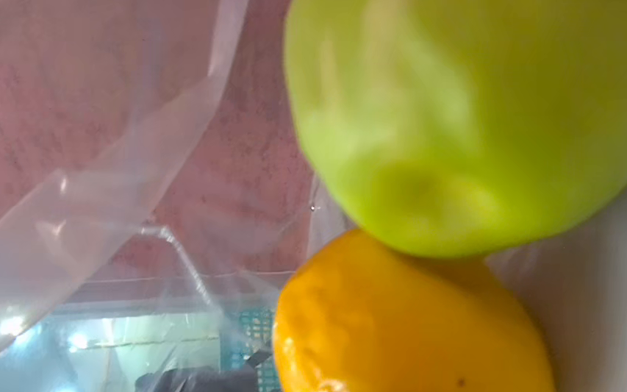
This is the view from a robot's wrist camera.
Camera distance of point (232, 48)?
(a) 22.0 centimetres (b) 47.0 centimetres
b
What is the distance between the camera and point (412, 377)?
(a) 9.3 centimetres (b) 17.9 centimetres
a
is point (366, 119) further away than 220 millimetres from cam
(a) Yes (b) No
b
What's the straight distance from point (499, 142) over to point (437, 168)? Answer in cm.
1.2 centimetres
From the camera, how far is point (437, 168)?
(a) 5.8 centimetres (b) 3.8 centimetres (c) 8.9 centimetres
c
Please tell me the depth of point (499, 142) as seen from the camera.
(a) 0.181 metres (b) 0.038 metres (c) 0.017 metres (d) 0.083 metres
d
